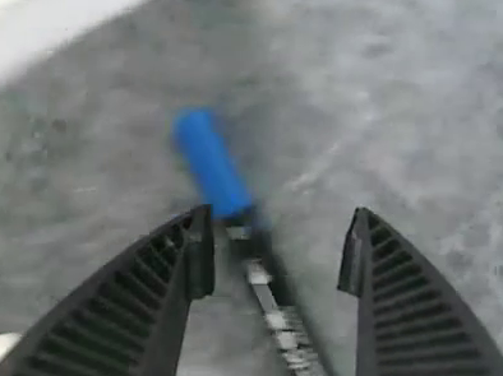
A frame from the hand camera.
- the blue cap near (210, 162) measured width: 1 centimeter
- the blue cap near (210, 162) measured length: 3 centimeters
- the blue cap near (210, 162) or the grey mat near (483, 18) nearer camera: the blue cap
